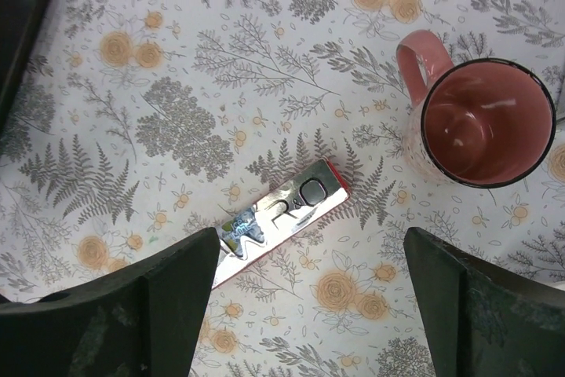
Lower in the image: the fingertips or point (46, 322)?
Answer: Point (46, 322)
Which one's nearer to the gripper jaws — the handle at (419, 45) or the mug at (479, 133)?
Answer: The handle
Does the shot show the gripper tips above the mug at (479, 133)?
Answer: No
